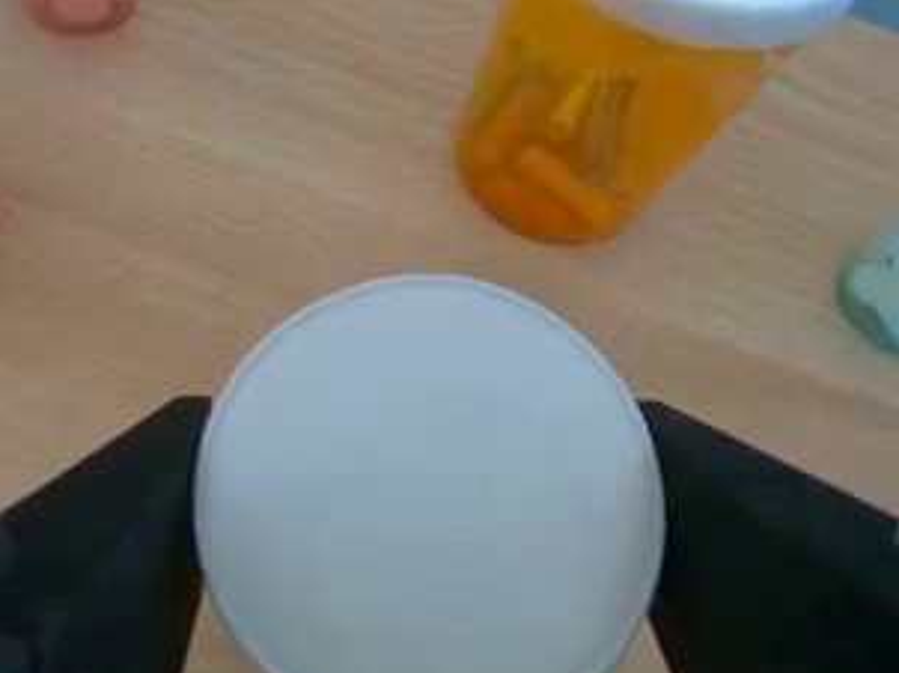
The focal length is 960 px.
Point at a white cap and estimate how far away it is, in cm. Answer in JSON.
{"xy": [433, 474], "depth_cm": 9.0}
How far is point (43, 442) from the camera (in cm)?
15.5
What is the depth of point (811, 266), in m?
0.182
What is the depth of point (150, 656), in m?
0.081
